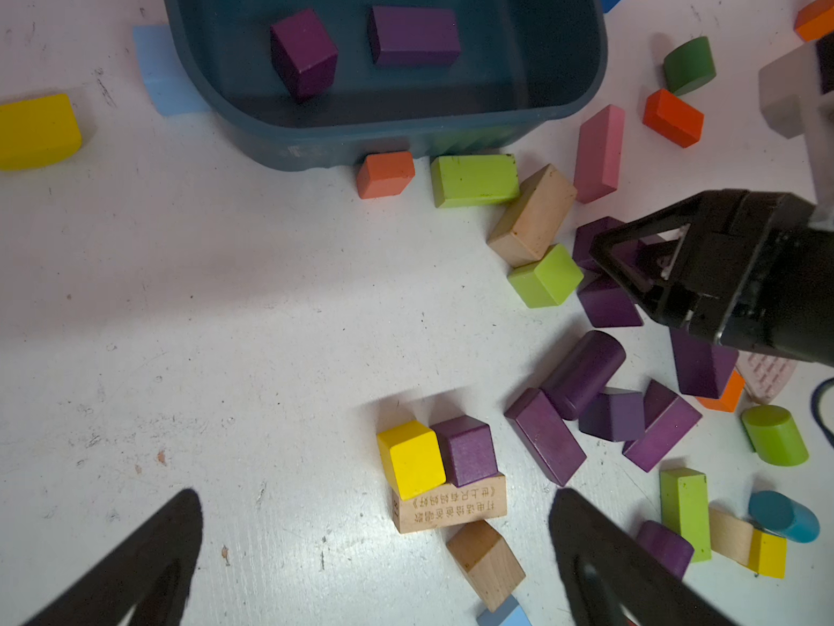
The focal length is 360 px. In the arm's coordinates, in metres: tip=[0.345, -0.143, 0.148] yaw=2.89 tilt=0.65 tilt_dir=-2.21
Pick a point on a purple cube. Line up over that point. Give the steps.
Purple cube: pixel (303, 48)
Where the gripper would land: (316, 423)
Error right in the image ≈ -0.014 m
Error up in the image ≈ 0.201 m
Image right, in the arm's axes = (cos(yaw), sin(yaw)) = (cos(2.89), sin(2.89)) = (-0.969, 0.249)
Image up, in the arm's axes = (-sin(yaw), cos(yaw)) = (-0.249, -0.969)
Move = error right × image right + error up × image up = -0.014 × (-0.969, 0.249) + 0.201 × (-0.249, -0.969) = (-0.036, -0.198) m
Goal = tip + move = (0.345, -0.143) + (-0.036, -0.198) = (0.309, -0.341) m
Distance to move = √((-0.036)² + (-0.198)²) = 0.201 m
Lined up before the move (within 0.02 m)? 0.201 ≥ 0.02, so no
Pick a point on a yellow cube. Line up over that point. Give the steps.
Yellow cube: pixel (411, 455)
Where the gripper would land: (316, 423)
Error right in the image ≈ 0.049 m
Error up in the image ≈ -0.014 m
Image right, in the arm's axes = (cos(yaw), sin(yaw)) = (cos(2.89), sin(2.89)) = (-0.969, 0.249)
Image up, in the arm's axes = (-sin(yaw), cos(yaw)) = (-0.249, -0.969)
Move = error right × image right + error up × image up = 0.049 × (-0.969, 0.249) + (-0.014) × (-0.249, -0.969) = (-0.044, 0.026) m
Goal = tip + move = (0.345, -0.143) + (-0.044, 0.026) = (0.301, -0.117) m
Distance to move = √((-0.044)² + 0.026²) = 0.051 m
Lined up before the move (within 0.02 m)? 0.051 ≥ 0.02, so no
